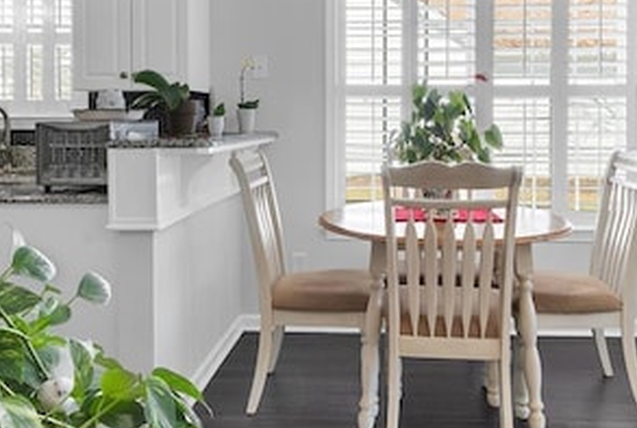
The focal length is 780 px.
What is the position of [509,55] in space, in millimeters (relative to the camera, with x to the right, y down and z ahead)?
(1047, -870, 4156)

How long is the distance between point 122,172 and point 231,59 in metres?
1.66

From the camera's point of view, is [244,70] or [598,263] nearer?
[598,263]

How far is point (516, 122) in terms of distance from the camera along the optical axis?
4215 millimetres

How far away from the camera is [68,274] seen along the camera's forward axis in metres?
2.96

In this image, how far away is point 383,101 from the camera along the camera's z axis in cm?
428

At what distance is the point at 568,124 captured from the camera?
13.7 ft

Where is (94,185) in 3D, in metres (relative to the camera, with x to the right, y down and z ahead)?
(-0.86, -0.12, 3.03)

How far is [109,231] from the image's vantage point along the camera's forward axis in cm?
288

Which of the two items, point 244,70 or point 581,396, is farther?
point 244,70

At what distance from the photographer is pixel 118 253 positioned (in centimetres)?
289

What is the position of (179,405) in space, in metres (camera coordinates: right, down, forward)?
(-0.10, 0.14, 0.60)

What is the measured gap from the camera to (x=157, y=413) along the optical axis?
1.81ft

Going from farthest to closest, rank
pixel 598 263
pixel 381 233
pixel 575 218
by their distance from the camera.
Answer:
pixel 575 218 → pixel 598 263 → pixel 381 233

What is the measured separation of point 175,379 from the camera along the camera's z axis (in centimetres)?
63

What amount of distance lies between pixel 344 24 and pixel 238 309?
170 cm

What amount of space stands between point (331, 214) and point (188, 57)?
4.09 ft

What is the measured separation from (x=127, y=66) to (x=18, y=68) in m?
0.81

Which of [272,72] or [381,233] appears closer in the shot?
[381,233]

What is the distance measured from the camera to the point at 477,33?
4175 mm

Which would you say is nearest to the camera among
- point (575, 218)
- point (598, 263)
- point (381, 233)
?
point (381, 233)

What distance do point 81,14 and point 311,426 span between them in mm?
2392

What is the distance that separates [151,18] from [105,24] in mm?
252
